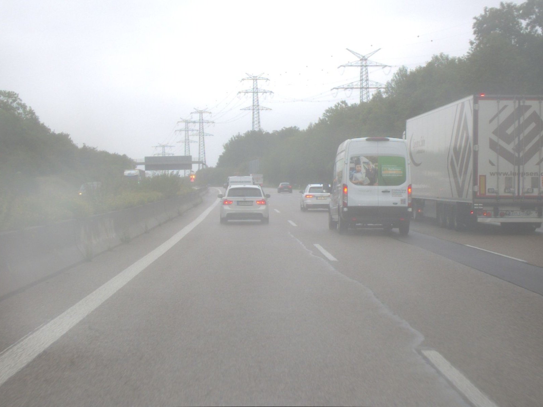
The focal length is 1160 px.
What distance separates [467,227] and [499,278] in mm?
1659

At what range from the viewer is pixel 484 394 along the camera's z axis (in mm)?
8331

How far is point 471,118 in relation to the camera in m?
31.9

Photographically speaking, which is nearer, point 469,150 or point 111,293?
point 111,293

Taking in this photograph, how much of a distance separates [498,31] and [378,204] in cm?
577

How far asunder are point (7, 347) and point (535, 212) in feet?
76.4

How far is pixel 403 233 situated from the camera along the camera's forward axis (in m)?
31.7

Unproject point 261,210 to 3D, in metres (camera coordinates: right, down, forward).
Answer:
(-0.36, 0.23, 39.75)

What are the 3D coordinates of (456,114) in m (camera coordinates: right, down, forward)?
(5.11, -2.44, 32.08)

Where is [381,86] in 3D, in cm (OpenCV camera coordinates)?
(303, -320, 3200)

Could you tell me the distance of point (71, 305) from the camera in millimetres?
14283

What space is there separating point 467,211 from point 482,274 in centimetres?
177

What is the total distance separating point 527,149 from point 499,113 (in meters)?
1.24

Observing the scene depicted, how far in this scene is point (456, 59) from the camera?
31.9 metres

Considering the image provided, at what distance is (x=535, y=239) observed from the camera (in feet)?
105

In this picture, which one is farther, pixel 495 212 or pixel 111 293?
pixel 495 212

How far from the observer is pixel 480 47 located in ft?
104

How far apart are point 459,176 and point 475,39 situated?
12.3ft

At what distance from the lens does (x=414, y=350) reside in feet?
35.0

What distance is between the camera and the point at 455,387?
876 cm

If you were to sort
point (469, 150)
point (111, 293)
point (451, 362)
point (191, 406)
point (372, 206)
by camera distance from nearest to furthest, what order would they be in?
point (191, 406)
point (451, 362)
point (111, 293)
point (372, 206)
point (469, 150)

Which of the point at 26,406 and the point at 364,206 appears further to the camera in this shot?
the point at 364,206

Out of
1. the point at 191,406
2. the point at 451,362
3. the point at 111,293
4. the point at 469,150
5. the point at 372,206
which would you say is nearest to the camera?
the point at 191,406
